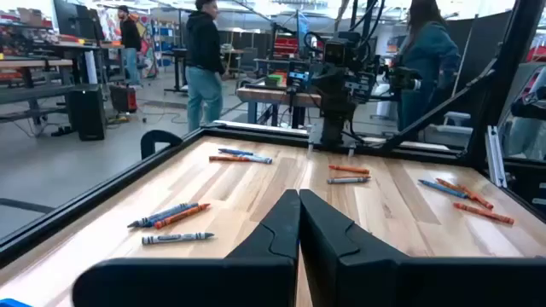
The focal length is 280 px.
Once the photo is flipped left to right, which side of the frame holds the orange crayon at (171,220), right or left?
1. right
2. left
1.
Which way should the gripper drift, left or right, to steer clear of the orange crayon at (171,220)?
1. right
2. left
1.
